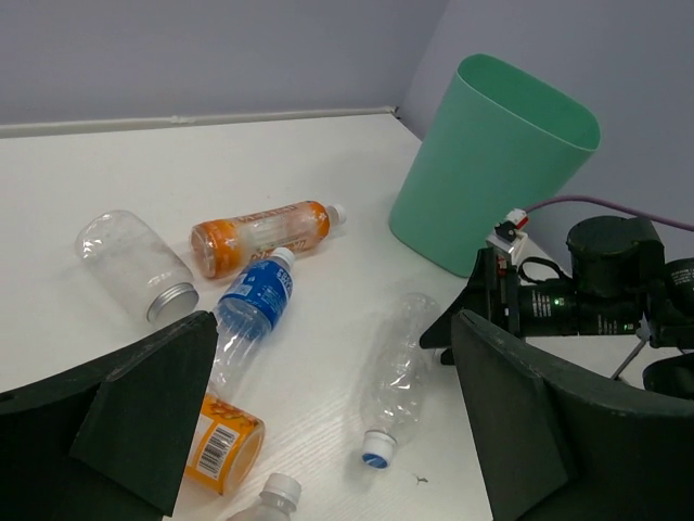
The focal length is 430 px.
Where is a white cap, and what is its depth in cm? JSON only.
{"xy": [380, 445], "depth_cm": 40.7}
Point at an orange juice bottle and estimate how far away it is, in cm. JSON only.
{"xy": [225, 244], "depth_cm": 47.6}
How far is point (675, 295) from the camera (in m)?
0.38
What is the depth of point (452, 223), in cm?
61.2
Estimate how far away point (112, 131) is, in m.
0.62
